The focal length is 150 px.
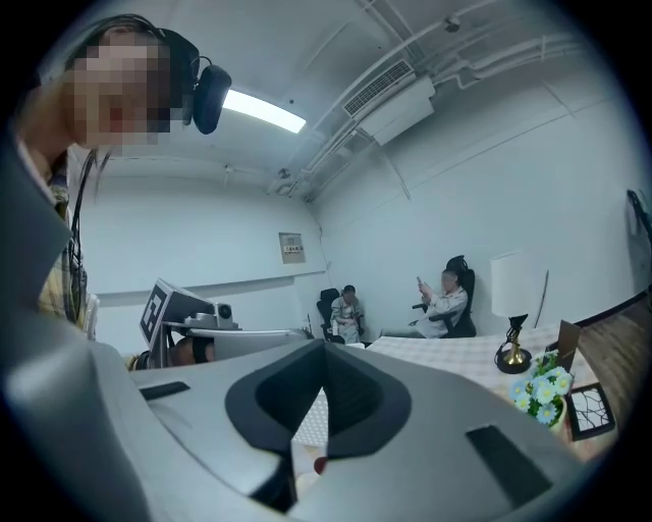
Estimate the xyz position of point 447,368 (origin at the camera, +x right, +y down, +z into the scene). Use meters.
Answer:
(0.446, 0.399, 0.397)

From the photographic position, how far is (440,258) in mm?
1384

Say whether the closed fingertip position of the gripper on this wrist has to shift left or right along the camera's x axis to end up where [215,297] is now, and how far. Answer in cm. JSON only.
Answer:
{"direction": "left", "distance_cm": 117.7}

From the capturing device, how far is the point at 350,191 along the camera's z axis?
2167 millimetres

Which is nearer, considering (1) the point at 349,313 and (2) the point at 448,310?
(2) the point at 448,310

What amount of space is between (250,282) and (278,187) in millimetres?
1558

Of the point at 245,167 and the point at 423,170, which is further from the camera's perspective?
the point at 245,167

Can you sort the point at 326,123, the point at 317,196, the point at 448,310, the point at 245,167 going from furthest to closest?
the point at 317,196 > the point at 245,167 > the point at 326,123 > the point at 448,310

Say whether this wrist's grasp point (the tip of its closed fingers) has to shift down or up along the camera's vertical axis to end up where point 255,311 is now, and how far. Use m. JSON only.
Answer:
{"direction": "down", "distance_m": 0.565}

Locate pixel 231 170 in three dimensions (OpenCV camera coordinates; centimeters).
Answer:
(-126.7, -119.8, 171.0)

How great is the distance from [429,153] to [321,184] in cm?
174.6

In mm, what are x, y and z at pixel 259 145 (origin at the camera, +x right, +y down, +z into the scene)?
(-846, -1457, 1599)

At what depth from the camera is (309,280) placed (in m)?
2.271

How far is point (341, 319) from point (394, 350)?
46.09 inches

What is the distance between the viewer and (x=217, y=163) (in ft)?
5.155

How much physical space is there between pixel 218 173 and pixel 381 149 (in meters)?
2.220

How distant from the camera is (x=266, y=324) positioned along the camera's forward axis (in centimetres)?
170.9

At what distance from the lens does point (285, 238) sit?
7.061ft

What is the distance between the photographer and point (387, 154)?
1.717m

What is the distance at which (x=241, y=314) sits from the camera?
155.5cm

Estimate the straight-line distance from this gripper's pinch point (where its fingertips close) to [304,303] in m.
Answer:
2.122

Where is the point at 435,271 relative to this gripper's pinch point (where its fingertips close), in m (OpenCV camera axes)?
(1.181, 0.080, 1.318)

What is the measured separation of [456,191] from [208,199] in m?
2.794

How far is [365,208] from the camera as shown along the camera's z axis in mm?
2020

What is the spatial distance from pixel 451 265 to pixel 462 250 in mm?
305

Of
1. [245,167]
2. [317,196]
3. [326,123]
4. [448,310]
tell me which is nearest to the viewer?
[448,310]

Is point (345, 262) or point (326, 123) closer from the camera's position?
point (326, 123)
